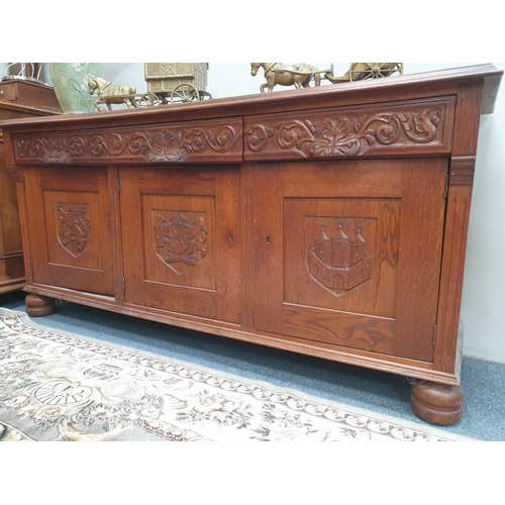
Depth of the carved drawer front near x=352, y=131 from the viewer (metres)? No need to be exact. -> 1.46
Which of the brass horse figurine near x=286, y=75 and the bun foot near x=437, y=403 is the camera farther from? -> brass horse figurine
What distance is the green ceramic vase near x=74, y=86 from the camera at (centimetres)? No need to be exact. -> 220
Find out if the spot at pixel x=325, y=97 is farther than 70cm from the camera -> Yes
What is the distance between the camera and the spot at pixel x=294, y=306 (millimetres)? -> 1623
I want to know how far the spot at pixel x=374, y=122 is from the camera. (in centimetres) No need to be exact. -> 143
